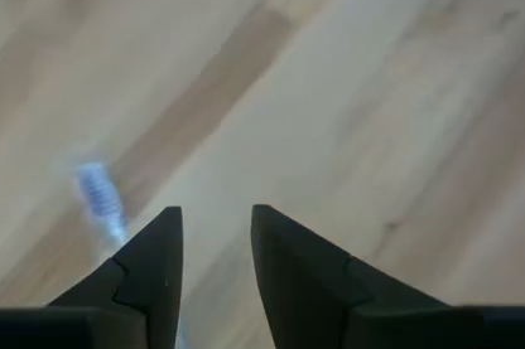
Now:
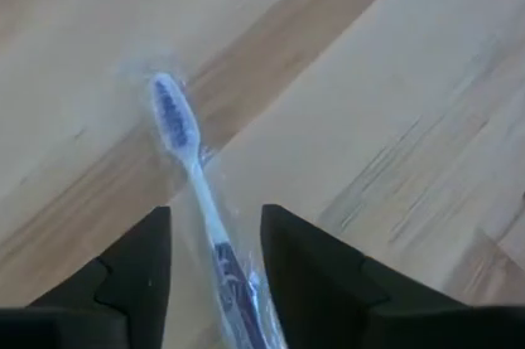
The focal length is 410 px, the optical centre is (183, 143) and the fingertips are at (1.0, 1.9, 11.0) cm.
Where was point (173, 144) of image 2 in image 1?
[99, 218]
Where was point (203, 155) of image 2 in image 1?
[123, 224]
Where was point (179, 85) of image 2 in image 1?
[104, 171]
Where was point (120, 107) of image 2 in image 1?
[59, 192]
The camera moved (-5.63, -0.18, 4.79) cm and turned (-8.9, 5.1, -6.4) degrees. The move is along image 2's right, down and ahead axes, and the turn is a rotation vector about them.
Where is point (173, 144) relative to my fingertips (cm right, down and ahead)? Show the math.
Match in image 1: (99, 218)
Lens distortion: small
Without the rotation = (99, 218) rotated by (8.9, -5.1, 6.4) degrees = (57, 143)
Disparity in x = 57 - 173 = -116 px
Pixels from centre = 57 - 183 = -126 px
Depth = (focal length · move right - pixels from centre · move ahead) / disparity = (410 · (-5.63) - (-126) · 4.79) / (-116) = (-2308.3 - (-603.54)) / (-116) = -1704.76 / (-116) = 14.7 cm
Right of the camera = (x - centre x) · depth / focal length = (173 - 183) · 14.7 / 410 = -0.4 cm
Down from the camera = (y - centre y) · depth / focal length = (144 - 143) · 14.7 / 410 = 0.0 cm
From the fingertips = (right, down, depth) - fingertips = (-0.4, 0.0, 14.7) - (1.0, 1.9, 11.0) = (-1.4, -1.9, 3.7) cm
If I closed now, would that point be between the fingertips? no
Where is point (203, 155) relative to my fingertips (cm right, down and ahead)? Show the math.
Match in image 1: (123, 224)
Lens distortion: small
Without the rotation = (123, 224) rotated by (8.9, -5.1, 6.4) degrees = (81, 151)
Disparity in x = 81 - 203 = -122 px
Pixels from centre = 81 - 183 = -102 px
Depth = (focal length · move right - pixels from centre · move ahead) / disparity = (410 · (-5.63) - (-102) · 4.79) / (-122) = (-2308.3 - (-488.58)) / (-122) = -1819.72 / (-122) = 14.9 cm
Right of the camera = (x - centre x) · depth / focal length = (203 - 183) · 14.9 / 410 = 0.7 cm
Down from the camera = (y - centre y) · depth / focal length = (155 - 143) · 14.9 / 410 = 0.4 cm
From the fingertips = (right, down, depth) - fingertips = (0.7, 0.4, 14.9) - (1.0, 1.9, 11.0) = (-0.3, -1.5, 3.9) cm
If I closed now, would that point be between the fingertips? no
